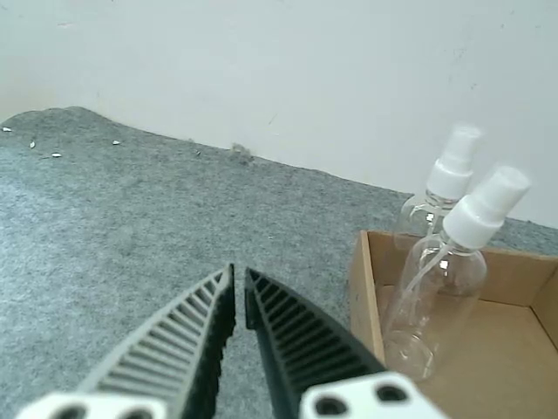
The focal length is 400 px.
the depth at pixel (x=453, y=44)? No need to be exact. 41 cm.
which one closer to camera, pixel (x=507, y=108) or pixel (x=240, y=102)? Pixel (x=507, y=108).
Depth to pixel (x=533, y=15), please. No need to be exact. 37 cm.
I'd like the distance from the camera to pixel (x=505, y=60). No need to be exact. 41 cm.
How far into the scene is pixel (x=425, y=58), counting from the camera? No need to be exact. 43 cm.
